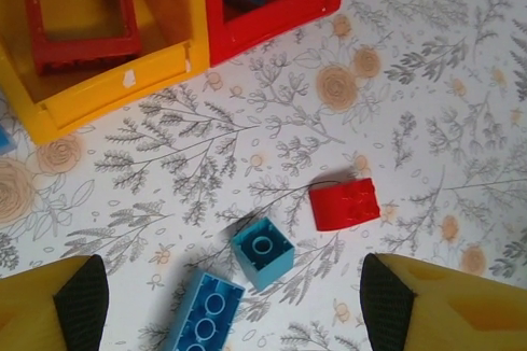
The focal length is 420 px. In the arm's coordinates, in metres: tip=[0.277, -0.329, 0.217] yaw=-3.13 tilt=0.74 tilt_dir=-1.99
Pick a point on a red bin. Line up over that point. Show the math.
Red bin: pixel (281, 17)
Going straight down, the gripper lands at: (125, 233)
Gap right in the image ≈ 0.098 m
Gap up in the image ≈ 0.148 m
Image right, in the arm's axes = (cos(yaw), sin(yaw)) = (cos(-3.13), sin(-3.13)) = (-1.000, -0.012)
Image up, in the arm's axes = (-sin(yaw), cos(yaw)) = (0.012, -1.000)
Move = gap right * image right + gap up * image up = 0.098 * (-1.000, -0.012) + 0.148 * (0.012, -1.000) = (-0.096, -0.149) m
Target = tip + move = (0.277, -0.329) + (-0.096, -0.149) = (0.181, -0.478) m
Length of the move = sqrt((-0.096)^2 + (-0.149)^2) = 0.177 m
Lined up before the move (within 0.02 m)? 0.177 >= 0.02, so no
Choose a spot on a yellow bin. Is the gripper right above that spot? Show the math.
Yellow bin: pixel (108, 93)
Going straight down, the gripper lands at: (125, 233)
Gap right in the image ≈ -0.018 m
Gap up in the image ≈ 0.083 m
Image right, in the arm's axes = (cos(yaw), sin(yaw)) = (cos(-3.13), sin(-3.13)) = (-1.000, -0.012)
Image up, in the arm's axes = (-sin(yaw), cos(yaw)) = (0.012, -1.000)
Move = gap right * image right + gap up * image up = -0.018 * (-1.000, -0.012) + 0.083 * (0.012, -1.000) = (0.019, -0.083) m
Target = tip + move = (0.277, -0.329) + (0.019, -0.083) = (0.296, -0.412) m
Length of the move = sqrt(0.019^2 + (-0.083)^2) = 0.085 m
Lined up (within 0.02 m)? 0.085 >= 0.02, so no
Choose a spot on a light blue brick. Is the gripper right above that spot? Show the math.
Light blue brick: pixel (263, 252)
Going straight down, the gripper lands at: (125, 233)
Gap right in the image ≈ 0.089 m
Gap up in the image ≈ -0.014 m
Image right, in the arm's axes = (cos(yaw), sin(yaw)) = (cos(-3.13), sin(-3.13)) = (-1.000, -0.012)
Image up, in the arm's axes = (-sin(yaw), cos(yaw)) = (0.012, -1.000)
Move = gap right * image right + gap up * image up = 0.089 * (-1.000, -0.012) + (-0.014) * (0.012, -1.000) = (-0.089, 0.013) m
Target = tip + move = (0.277, -0.329) + (-0.089, 0.013) = (0.188, -0.316) m
Length of the move = sqrt((-0.089)^2 + 0.013^2) = 0.090 m
Lined up (within 0.02 m)? 0.090 >= 0.02, so no
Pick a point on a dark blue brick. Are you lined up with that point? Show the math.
Dark blue brick: pixel (199, 336)
Going straight down, the gripper lands at: (125, 233)
Gap right in the image ≈ 0.045 m
Gap up in the image ≈ -0.064 m
Image right, in the arm's axes = (cos(yaw), sin(yaw)) = (cos(-3.13), sin(-3.13)) = (-1.000, -0.012)
Image up, in the arm's axes = (-sin(yaw), cos(yaw)) = (0.012, -1.000)
Move = gap right * image right + gap up * image up = 0.045 * (-1.000, -0.012) + (-0.064) * (0.012, -1.000) = (-0.046, 0.063) m
Target = tip + move = (0.277, -0.329) + (-0.046, 0.063) = (0.231, -0.266) m
Length of the move = sqrt((-0.046)^2 + 0.063^2) = 0.078 m
Lined up (within 0.02 m)? 0.078 >= 0.02, so no
